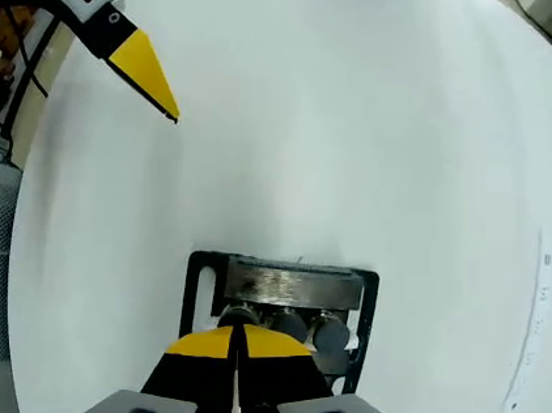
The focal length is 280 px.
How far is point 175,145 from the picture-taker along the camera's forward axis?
0.648ft

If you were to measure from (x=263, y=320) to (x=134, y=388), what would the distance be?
137mm

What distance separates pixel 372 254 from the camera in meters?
0.20

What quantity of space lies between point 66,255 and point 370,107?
0.28 m

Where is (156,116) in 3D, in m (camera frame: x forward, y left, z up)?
(0.199, 0.095, 0.072)

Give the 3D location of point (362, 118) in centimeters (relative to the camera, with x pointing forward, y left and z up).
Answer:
(21.6, -7.4, 7.2)

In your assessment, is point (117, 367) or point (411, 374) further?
point (411, 374)

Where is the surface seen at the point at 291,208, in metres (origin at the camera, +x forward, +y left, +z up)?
(0.199, -0.011, -0.001)

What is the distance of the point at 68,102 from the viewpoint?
0.19m

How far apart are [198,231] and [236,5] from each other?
8.80 inches

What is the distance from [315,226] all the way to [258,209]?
4.3cm

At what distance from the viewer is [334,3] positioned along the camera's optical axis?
0.774 feet

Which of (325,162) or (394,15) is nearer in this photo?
(325,162)

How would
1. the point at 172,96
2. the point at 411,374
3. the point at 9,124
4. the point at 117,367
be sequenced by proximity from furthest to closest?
the point at 9,124
the point at 411,374
the point at 117,367
the point at 172,96

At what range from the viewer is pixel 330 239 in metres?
0.20

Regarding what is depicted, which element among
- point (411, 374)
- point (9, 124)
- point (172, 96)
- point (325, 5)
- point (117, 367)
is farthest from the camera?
point (9, 124)

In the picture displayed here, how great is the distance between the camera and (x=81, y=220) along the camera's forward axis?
7.16 inches

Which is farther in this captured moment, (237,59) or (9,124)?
(9,124)

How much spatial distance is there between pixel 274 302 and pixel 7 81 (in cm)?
151.3

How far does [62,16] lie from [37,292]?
0.726ft

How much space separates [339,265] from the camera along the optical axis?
0.644ft

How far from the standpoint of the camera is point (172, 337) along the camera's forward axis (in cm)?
17.7

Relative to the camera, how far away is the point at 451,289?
20.3 cm
